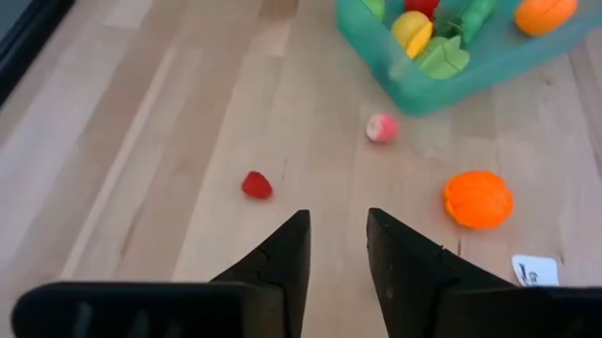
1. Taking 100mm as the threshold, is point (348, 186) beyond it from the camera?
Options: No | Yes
Yes
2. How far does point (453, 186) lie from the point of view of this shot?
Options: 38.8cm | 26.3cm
26.3cm
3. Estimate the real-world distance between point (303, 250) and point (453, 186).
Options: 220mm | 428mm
220mm
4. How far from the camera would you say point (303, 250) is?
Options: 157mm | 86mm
86mm
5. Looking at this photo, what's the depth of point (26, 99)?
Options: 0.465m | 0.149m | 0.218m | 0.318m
0.318m
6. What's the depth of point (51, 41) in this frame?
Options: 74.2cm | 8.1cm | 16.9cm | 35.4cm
35.4cm
